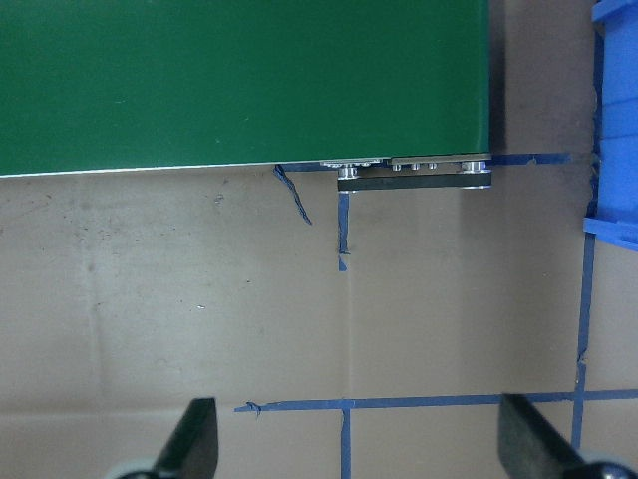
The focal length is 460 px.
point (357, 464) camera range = 47.4 centimeters
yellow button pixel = Not visible
